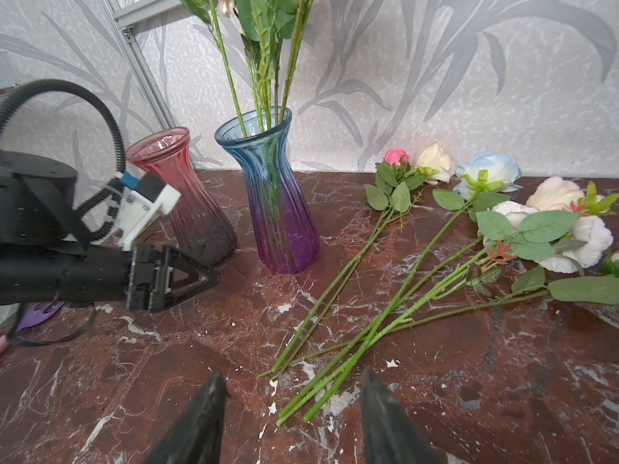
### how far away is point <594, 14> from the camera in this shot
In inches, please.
approximately 15.7 in

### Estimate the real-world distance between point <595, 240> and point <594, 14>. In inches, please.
approximately 12.0 in

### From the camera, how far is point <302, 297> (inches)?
approximately 15.5 in

